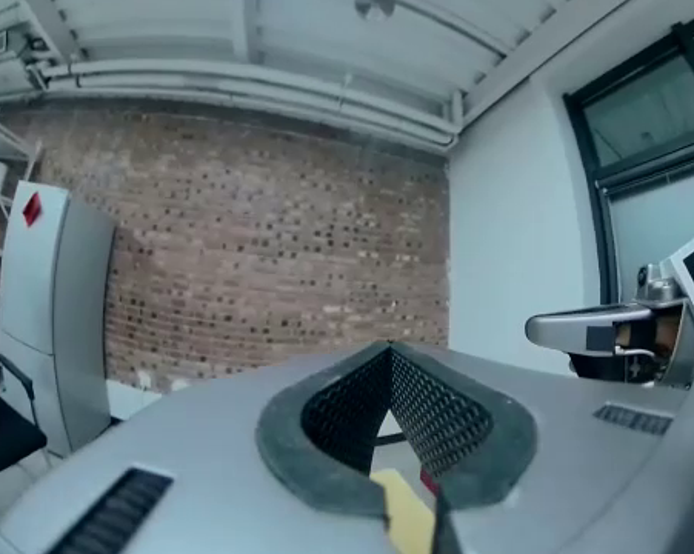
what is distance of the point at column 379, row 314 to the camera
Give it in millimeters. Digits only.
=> 1694
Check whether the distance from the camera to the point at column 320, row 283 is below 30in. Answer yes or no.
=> No
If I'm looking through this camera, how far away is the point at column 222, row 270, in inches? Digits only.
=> 57.5
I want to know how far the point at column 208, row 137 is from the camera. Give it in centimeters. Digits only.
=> 140.2
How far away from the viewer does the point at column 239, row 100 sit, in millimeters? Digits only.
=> 1336
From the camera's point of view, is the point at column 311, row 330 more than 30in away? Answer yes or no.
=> Yes
